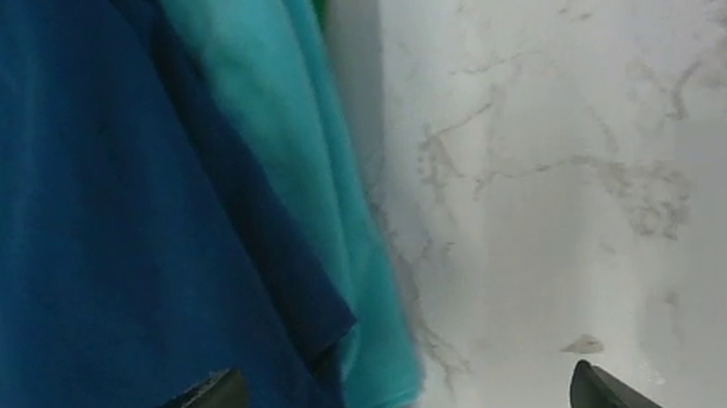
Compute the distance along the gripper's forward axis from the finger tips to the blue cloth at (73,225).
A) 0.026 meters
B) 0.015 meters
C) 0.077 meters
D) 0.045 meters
D

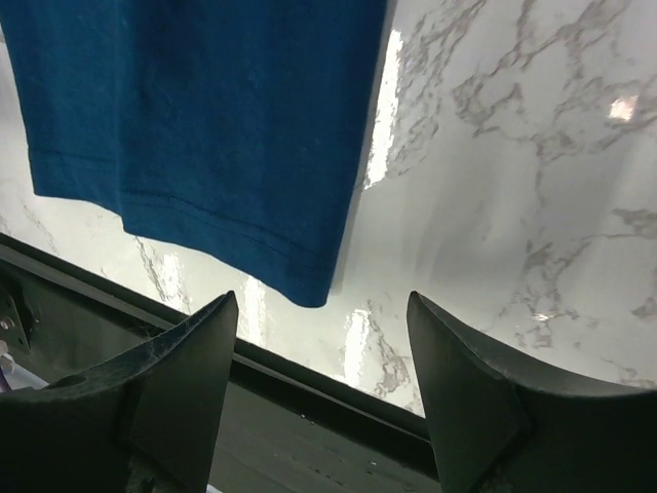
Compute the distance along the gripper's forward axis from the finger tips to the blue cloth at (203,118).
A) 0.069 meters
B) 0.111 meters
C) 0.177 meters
A

